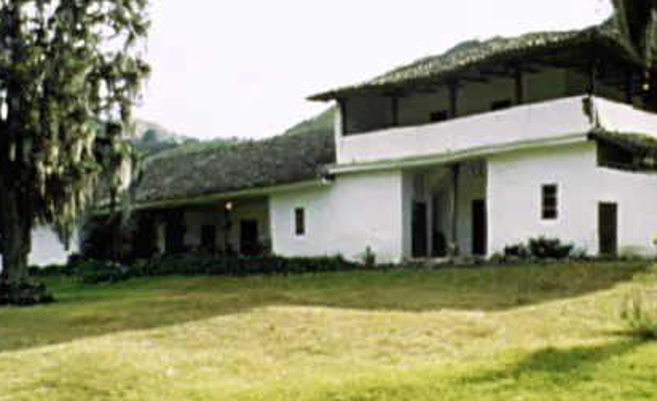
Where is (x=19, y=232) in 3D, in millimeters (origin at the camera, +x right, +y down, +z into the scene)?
(-7380, 759, 21374)

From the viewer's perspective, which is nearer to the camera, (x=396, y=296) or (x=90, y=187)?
(x=396, y=296)

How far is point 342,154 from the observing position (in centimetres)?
2894

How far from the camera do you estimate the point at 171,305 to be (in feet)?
62.5

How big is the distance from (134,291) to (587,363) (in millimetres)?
17715

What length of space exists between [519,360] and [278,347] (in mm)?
4215

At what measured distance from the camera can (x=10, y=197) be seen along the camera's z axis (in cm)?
2095

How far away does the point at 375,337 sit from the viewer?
12304 millimetres

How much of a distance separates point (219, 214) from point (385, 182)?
12.1 meters

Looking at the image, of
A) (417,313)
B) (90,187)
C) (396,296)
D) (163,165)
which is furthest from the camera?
(163,165)

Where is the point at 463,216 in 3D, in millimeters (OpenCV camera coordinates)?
(4517, 539, 28142)

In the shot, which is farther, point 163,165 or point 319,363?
point 163,165

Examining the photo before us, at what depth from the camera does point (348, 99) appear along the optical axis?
29462 millimetres

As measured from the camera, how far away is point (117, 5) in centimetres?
2111

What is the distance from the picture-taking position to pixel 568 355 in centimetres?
895

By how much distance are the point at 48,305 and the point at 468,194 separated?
13657 millimetres

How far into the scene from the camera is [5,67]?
66.8 feet

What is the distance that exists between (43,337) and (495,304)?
7.82m

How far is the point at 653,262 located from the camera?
19.4m

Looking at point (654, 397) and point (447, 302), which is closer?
point (654, 397)

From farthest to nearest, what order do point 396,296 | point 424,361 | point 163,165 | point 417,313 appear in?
point 163,165
point 396,296
point 417,313
point 424,361

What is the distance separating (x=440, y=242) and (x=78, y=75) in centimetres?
1345

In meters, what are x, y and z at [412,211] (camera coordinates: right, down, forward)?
(2.75, 0.37, 27.65)
